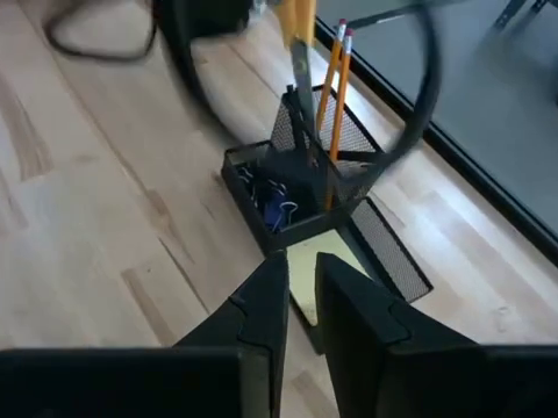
In the wrist image, what vertical offset does the pencil near 335,52 have from the end effector's pointing axis, in mm? No need to be exact. Write numbers in words. Up: sixty-five millimetres
Along the direction of approach, how far does the pencil near 335,52 lie ahead of the tips, in mm? No need to be exact. Write numbers in words. Two hundred ten millimetres
Align with the pencil near 335,52: left or right? Right
